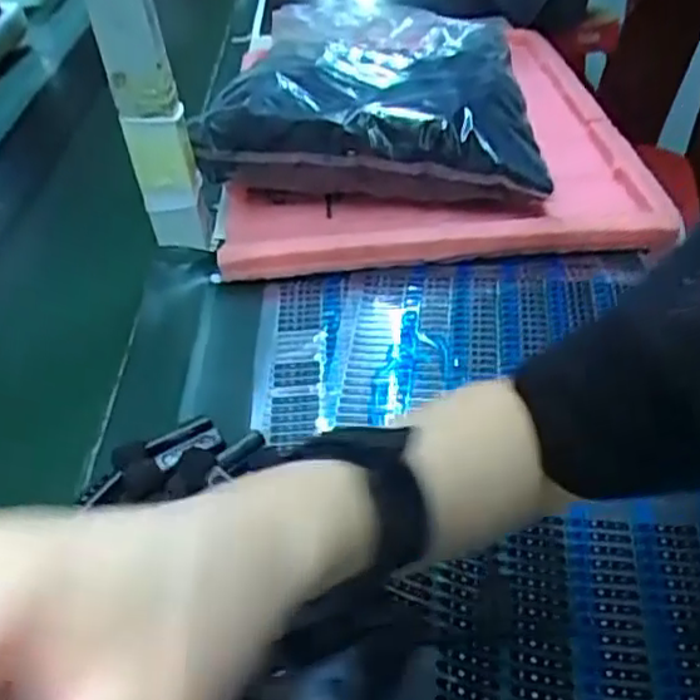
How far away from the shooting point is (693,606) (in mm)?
386

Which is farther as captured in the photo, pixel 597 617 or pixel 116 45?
pixel 116 45

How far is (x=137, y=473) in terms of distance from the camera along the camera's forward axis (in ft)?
1.515

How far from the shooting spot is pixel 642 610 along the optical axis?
386mm

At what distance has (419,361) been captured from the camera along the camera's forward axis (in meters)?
0.544

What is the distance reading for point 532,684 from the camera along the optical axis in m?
0.354

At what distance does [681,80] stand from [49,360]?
1246 mm

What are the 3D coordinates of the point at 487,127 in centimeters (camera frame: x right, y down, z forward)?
(11.2, -18.1, 63.0)

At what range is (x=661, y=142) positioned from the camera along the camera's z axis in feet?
4.948

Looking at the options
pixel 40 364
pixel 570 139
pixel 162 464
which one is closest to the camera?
pixel 162 464

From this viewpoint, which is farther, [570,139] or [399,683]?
[570,139]

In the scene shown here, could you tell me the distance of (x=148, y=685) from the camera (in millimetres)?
142

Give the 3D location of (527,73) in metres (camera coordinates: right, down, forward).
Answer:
(0.200, -0.311, 0.872)

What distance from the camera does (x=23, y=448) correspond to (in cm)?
101.0

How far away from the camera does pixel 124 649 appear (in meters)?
0.142

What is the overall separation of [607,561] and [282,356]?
26.4 cm

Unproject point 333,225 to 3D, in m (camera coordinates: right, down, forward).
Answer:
(-0.014, -0.106, 0.661)

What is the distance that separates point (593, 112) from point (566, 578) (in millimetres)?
547

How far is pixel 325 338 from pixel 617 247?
260 mm

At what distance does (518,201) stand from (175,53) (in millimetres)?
970

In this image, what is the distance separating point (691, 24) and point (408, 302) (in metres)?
1.148

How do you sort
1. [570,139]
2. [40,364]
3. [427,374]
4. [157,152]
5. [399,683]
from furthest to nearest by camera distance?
[40,364] → [570,139] → [157,152] → [427,374] → [399,683]

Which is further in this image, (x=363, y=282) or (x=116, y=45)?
(x=363, y=282)
